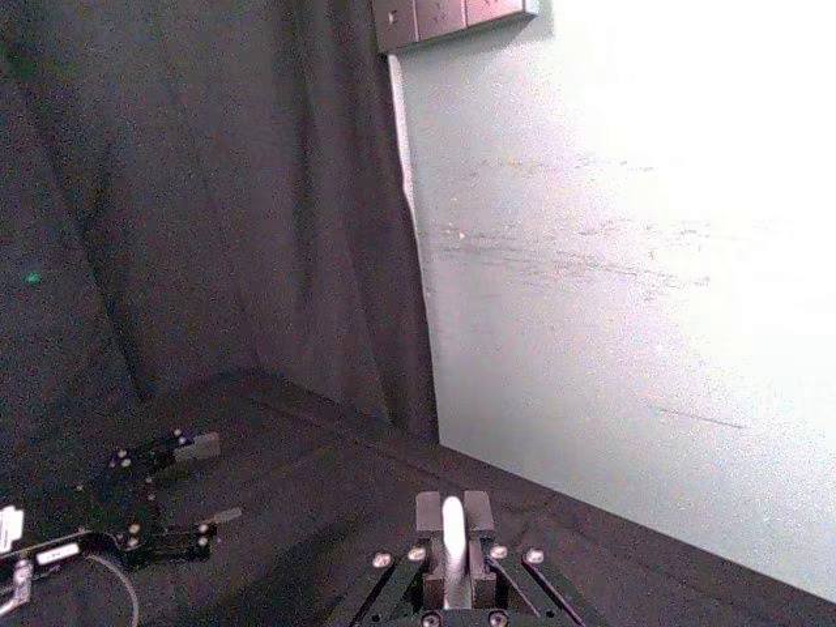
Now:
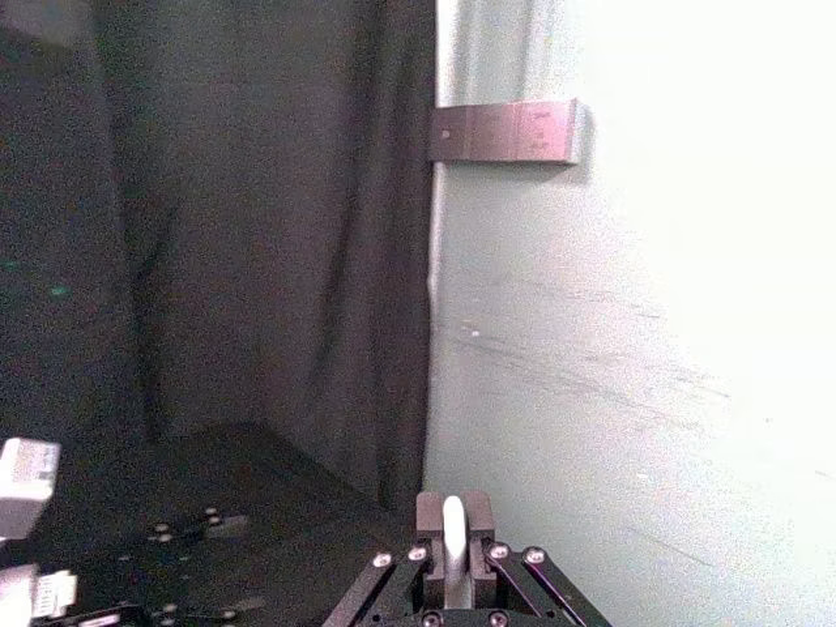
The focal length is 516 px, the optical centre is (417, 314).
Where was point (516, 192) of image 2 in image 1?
[477, 67]
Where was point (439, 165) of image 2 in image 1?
[391, 58]
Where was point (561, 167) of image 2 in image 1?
[521, 22]
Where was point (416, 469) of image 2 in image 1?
[424, 390]
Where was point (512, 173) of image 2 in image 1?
[468, 46]
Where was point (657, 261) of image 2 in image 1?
[640, 105]
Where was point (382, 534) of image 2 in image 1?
[389, 447]
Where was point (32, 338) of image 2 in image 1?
out of view
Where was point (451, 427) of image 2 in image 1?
[454, 341]
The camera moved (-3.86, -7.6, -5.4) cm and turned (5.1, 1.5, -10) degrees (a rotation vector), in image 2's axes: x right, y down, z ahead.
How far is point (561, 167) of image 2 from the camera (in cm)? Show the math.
In image 1: (521, 22)
Lens distortion: small
Without the rotation = (521, 22) rotated by (-5.1, -1.5, 10) degrees = (546, 101)
Parallax in y = 101 − 167 = -66 px
Pixels from centre = 101 − 314 = -213 px
Depth = (focal length × move down − pixels from centre × move ahead) / parallax = (516 × (-7.6) − (-213) × (-5.4)) / (-66) = (-3921.6 − 1150.2) / (-66) = -5071.8 / (-66) = 76.8 cm
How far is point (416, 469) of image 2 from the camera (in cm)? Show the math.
In image 1: (424, 390)
Lens distortion: small
Without the rotation = (424, 390) rotated by (-5.1, -1.5, 10) degrees = (393, 436)
Parallax in y = 436 − 469 = -33 px
Pixels from centre = 436 − 314 = 122 px
Depth = (focal length × move down − pixels from centre × move ahead) / parallax = (516 × (-7.6) − 122 × (-5.4)) / (-33) = (-3921.6 − (-658.8)) / (-33) = -3262.8 / (-33) = 98.9 cm
